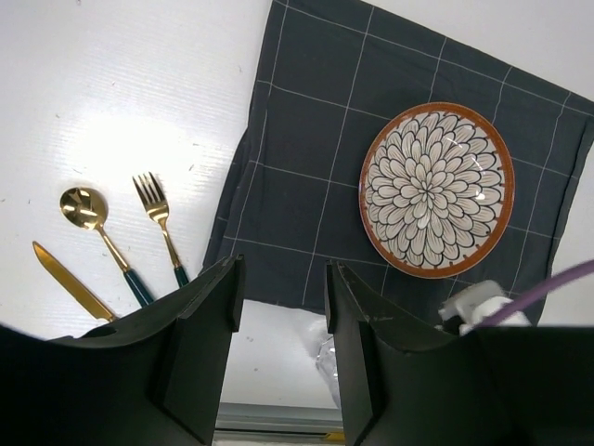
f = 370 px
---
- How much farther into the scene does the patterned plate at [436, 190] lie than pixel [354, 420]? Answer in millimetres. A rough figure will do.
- 366 millimetres.
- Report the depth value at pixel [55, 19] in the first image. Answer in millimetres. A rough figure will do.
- 357 millimetres.
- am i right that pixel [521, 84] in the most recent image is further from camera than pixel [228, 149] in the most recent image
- Yes.
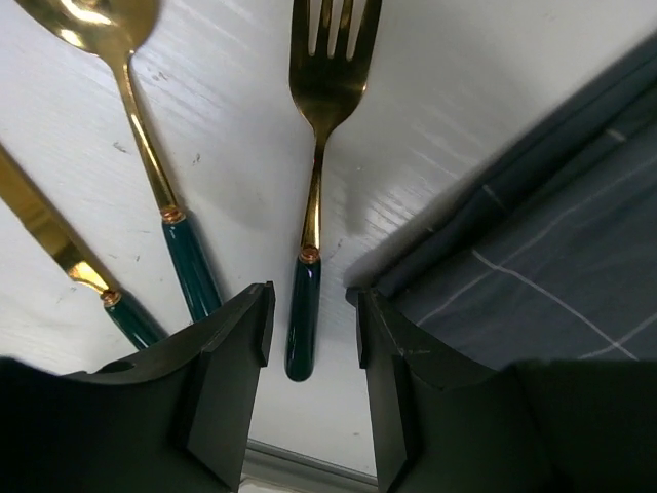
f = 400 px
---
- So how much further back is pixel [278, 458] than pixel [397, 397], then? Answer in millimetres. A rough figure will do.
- 217 millimetres.
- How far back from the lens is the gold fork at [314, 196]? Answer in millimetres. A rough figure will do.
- 147 millimetres.
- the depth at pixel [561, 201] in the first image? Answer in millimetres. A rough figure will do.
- 503 millimetres.
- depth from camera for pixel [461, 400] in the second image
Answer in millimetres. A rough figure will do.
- 44 millimetres.
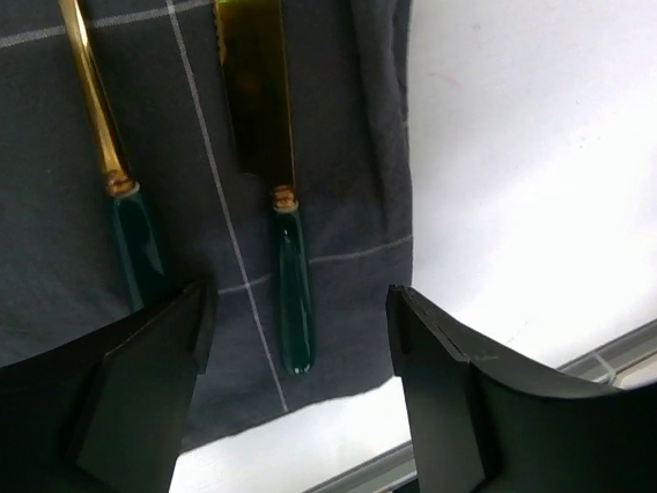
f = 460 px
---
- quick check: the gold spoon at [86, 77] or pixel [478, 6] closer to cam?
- The gold spoon at [86, 77].
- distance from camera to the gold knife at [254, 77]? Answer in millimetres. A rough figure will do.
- 111 millimetres.
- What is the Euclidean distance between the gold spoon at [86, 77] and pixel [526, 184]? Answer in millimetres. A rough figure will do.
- 161 millimetres.
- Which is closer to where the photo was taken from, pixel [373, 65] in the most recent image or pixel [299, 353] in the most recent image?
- Pixel [373, 65] in the most recent image.
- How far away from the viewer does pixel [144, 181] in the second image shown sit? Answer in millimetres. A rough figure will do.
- 146 millimetres.
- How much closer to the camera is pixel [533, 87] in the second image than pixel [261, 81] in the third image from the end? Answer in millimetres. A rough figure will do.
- 274 millimetres.
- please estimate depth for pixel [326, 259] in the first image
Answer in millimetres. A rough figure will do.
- 438 millimetres.
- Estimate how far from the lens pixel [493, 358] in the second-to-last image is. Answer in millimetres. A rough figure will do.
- 199 millimetres.
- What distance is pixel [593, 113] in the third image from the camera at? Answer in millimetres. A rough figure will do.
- 177 millimetres.
